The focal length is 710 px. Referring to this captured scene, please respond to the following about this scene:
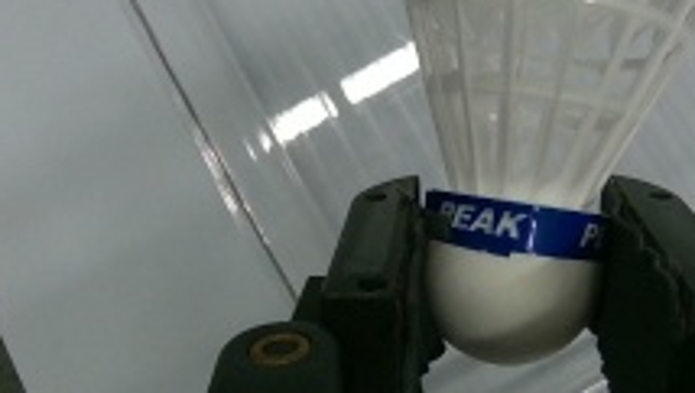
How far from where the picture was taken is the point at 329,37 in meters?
0.228

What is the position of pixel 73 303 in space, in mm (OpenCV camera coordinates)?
(-84, 34, 232)

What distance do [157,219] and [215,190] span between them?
2.0cm

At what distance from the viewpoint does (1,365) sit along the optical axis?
910 mm

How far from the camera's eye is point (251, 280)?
222 millimetres

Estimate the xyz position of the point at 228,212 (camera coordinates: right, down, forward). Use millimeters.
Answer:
(-36, 5, 226)

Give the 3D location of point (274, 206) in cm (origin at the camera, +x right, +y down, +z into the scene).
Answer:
(-2.2, 0.3, 22.4)

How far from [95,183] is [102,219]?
0.46 inches

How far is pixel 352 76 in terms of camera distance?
0.739ft

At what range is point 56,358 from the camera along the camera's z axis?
23.2 cm

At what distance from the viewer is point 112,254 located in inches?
9.11

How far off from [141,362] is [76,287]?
0.032 metres

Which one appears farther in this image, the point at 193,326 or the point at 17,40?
the point at 17,40

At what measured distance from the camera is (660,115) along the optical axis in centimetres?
20.4

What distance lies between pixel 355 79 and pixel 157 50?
6.4 centimetres

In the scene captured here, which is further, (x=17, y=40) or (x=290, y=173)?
(x=17, y=40)

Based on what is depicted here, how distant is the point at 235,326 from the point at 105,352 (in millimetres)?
42

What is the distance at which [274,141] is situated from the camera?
0.226 m

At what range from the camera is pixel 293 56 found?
0.229m

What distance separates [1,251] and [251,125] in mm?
89
